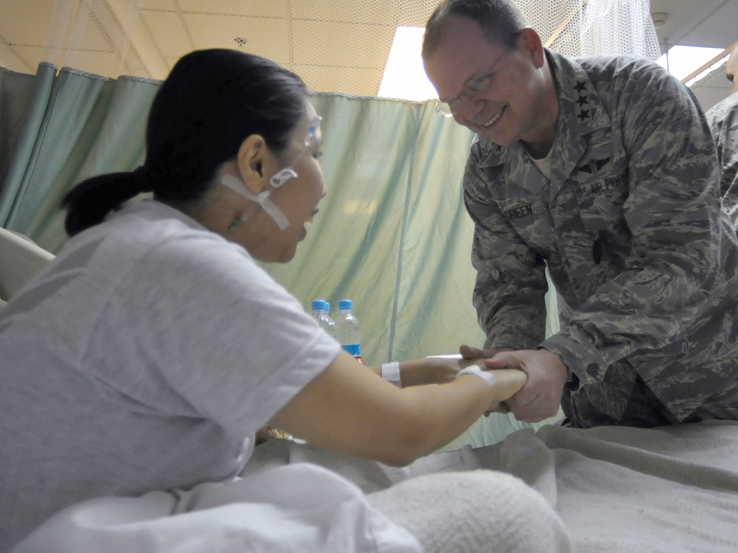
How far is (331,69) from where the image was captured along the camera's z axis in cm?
263

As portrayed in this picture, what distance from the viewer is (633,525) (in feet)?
3.37

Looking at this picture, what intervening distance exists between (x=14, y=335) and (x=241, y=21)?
217cm

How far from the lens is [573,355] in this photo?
4.48 ft

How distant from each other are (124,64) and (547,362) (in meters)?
1.95

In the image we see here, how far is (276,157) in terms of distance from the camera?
1.07 meters

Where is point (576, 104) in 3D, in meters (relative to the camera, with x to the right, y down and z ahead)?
(0.54, -0.45, 1.58)

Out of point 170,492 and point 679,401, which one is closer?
point 170,492

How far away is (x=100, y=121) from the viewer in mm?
2388

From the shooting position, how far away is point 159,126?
40.5 inches

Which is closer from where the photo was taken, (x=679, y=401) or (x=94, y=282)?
(x=94, y=282)

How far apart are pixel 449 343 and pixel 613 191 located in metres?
1.17

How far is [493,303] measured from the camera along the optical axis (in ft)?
5.84

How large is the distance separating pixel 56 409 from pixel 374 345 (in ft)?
6.03

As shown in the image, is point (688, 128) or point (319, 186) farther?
point (688, 128)

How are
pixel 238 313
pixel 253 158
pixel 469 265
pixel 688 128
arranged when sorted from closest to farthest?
pixel 238 313 < pixel 253 158 < pixel 688 128 < pixel 469 265

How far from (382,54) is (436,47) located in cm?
111

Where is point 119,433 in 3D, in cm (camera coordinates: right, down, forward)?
(-29, 18, 74)

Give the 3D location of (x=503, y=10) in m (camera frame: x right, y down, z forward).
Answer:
(0.34, -0.67, 1.55)

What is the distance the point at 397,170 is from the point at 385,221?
22 centimetres

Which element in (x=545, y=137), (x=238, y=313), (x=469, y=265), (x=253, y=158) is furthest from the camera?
(x=469, y=265)

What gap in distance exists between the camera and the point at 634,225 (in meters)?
1.45

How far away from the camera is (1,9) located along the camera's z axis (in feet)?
8.02
